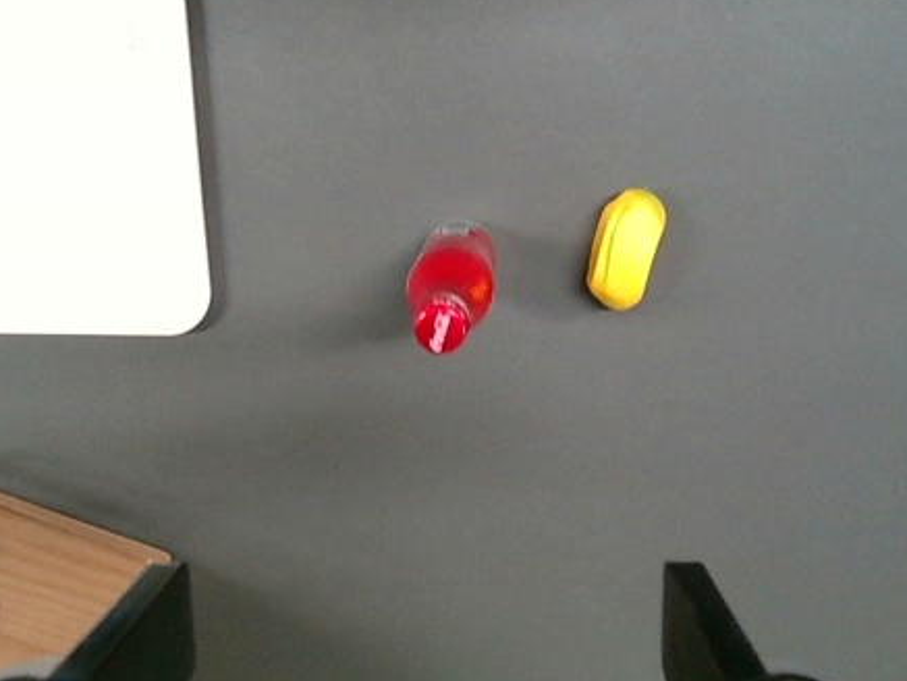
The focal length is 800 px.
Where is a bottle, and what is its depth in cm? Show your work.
Position in the image: (451, 281)
Edges: (407, 288), (495, 288)
Size in pixels = 495 - 407 = 88 px
Real size ≈ 5.2 cm
Depth = focal length × real size / size in pixels = 800 × 5.2 / 88 = 47.3 cm
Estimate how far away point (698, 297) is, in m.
0.581
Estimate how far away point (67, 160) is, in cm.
56.8
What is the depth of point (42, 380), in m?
0.614
